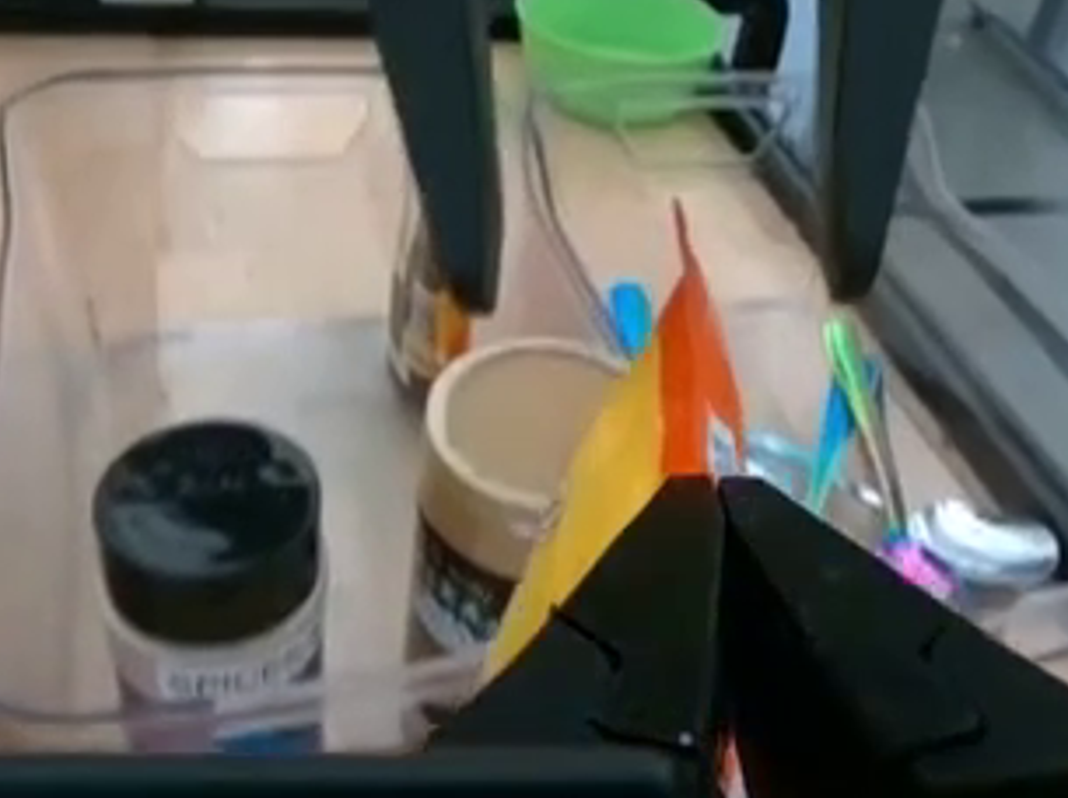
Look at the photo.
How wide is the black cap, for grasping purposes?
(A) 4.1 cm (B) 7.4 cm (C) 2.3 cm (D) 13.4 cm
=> A
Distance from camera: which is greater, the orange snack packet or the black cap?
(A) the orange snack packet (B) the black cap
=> B
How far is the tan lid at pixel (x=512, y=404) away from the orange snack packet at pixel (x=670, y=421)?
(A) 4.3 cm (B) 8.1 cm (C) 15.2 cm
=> C
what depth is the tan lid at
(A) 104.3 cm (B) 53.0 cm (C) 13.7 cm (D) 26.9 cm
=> D
